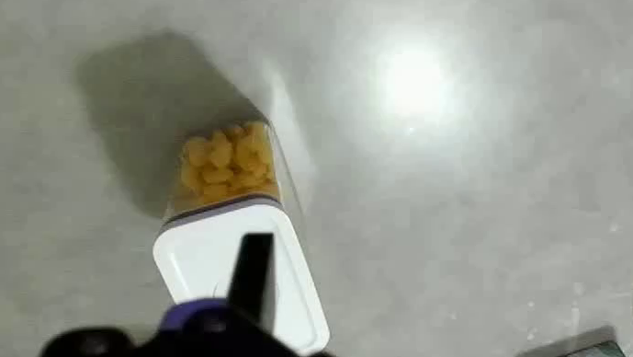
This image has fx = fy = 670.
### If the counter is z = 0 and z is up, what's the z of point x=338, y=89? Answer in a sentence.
It's 0.0cm up.

